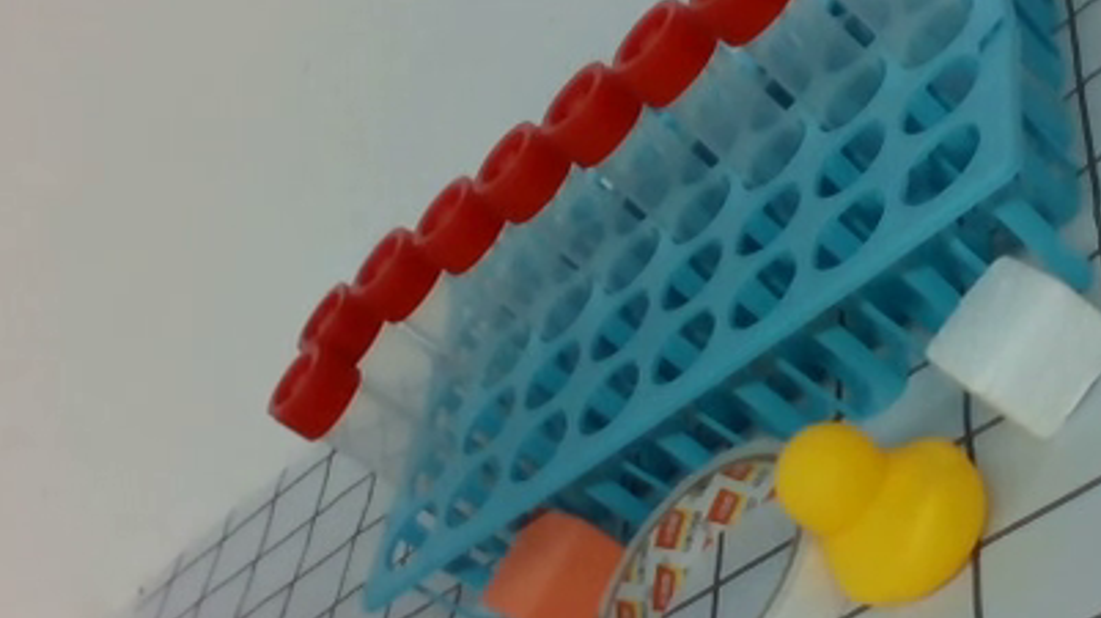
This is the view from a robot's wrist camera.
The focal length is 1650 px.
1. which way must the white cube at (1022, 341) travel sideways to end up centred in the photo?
left
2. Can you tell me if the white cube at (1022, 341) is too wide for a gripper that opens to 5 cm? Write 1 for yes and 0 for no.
0
